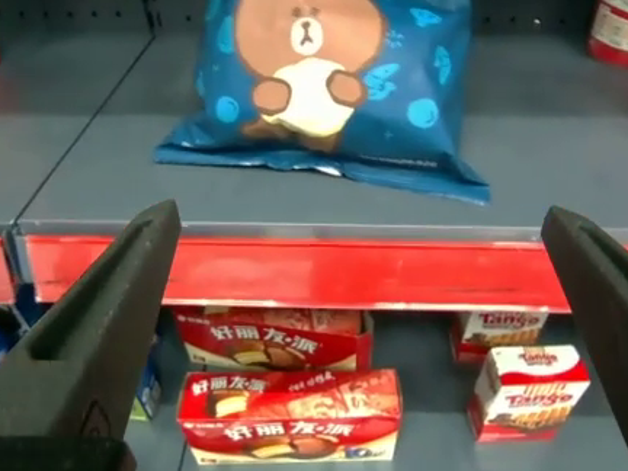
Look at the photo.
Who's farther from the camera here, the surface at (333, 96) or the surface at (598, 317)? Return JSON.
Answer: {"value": "surface at (333, 96)"}
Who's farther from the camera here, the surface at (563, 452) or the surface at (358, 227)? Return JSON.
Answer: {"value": "surface at (563, 452)"}
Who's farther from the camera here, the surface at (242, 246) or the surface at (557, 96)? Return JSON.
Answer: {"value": "surface at (557, 96)"}
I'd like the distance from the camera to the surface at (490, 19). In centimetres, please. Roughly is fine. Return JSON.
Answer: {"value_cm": 45}
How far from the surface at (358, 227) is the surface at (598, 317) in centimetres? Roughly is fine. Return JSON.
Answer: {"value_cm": 17}
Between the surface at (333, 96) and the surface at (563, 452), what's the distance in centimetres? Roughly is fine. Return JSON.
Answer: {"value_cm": 55}
